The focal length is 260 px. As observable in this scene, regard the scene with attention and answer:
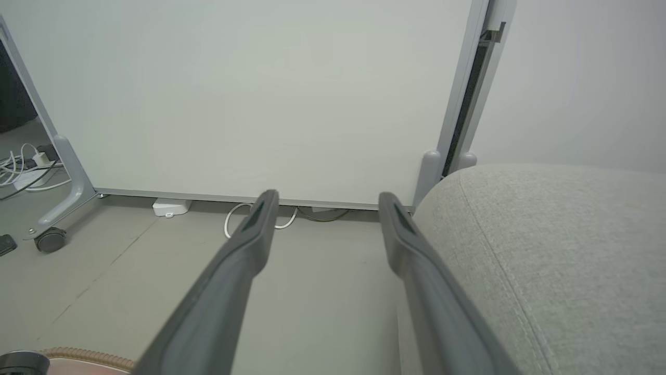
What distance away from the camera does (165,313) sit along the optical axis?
50.1 cm

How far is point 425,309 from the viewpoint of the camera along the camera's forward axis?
2.46 inches

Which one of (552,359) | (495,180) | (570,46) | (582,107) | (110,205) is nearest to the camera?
(552,359)

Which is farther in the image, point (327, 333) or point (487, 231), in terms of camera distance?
point (327, 333)

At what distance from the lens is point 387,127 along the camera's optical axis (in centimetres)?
56.6

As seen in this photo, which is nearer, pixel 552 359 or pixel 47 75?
pixel 552 359

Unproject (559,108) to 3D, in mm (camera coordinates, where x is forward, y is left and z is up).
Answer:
(508, -475, 162)

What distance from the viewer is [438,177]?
633mm

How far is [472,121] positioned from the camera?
1.788 feet

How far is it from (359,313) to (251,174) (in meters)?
0.419

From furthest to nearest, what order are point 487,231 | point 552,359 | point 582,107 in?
1. point 582,107
2. point 487,231
3. point 552,359

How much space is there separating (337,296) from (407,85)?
464mm

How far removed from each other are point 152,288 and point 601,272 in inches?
28.06

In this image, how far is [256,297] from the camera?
53.9 centimetres

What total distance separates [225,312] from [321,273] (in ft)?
1.834

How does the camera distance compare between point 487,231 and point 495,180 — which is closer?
point 487,231

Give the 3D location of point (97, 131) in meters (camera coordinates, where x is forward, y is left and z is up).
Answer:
(0.629, 0.593, 0.141)

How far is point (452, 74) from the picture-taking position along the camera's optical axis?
1.629 ft

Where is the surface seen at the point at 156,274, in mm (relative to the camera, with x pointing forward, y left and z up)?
(583, 403, -203)

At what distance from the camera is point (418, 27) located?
1.503 feet

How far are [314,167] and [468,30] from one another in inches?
16.46

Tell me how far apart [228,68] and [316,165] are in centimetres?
28.3

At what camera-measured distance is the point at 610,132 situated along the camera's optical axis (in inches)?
20.47
